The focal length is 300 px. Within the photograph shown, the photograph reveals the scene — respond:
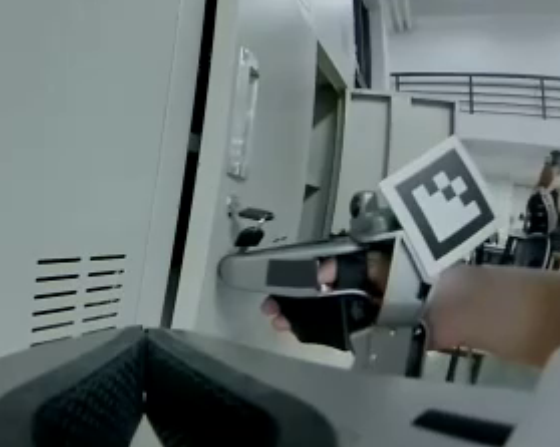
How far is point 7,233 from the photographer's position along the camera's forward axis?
110 millimetres

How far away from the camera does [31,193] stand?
118 millimetres

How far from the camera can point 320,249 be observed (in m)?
0.223

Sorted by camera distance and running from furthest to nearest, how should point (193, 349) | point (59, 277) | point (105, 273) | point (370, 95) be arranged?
point (370, 95) > point (105, 273) > point (59, 277) > point (193, 349)

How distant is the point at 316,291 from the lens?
0.733ft

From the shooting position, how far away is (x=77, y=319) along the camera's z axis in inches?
6.42

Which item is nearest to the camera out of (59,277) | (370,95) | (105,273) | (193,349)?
(193,349)

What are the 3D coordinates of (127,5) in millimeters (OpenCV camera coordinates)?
(-86, -143, 147)

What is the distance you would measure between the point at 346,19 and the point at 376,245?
2.263 ft

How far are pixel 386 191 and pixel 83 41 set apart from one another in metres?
0.204

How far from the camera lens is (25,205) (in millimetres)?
116

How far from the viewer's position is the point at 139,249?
202 mm

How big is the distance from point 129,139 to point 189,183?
0.076 m

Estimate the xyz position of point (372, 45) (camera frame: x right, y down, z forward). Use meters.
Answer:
(2.058, -3.384, 5.791)

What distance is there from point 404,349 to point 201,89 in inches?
9.77

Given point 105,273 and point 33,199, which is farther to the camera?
point 105,273

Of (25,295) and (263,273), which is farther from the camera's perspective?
(263,273)

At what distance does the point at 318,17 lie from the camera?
48.4 centimetres

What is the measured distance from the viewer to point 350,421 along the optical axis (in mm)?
63

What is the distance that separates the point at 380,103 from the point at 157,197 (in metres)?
0.645

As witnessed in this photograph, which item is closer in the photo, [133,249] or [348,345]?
[133,249]

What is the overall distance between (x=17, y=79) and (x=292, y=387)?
0.557ft

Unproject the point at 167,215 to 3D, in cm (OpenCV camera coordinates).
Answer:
(-8.4, -0.5, 22.1)
